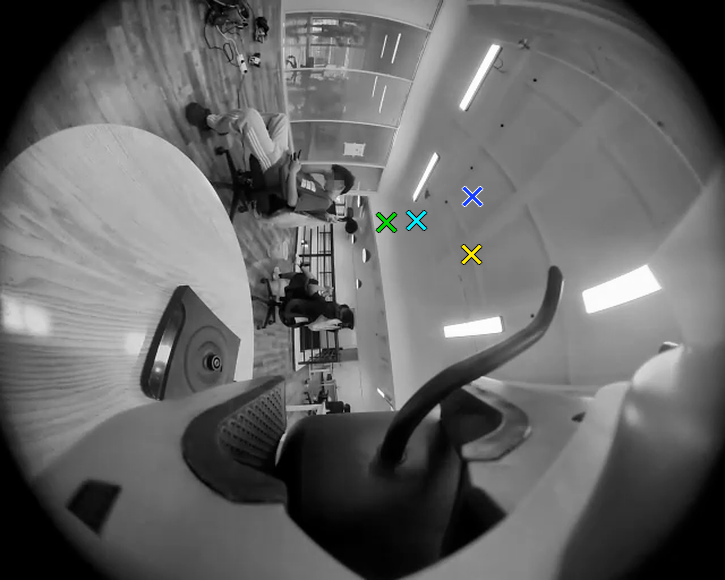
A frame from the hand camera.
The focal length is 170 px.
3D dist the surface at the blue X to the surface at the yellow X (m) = 1.34
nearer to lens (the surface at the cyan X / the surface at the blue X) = surface at the blue X
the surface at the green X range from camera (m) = 5.23
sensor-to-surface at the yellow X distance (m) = 3.46
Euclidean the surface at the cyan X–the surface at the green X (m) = 1.02
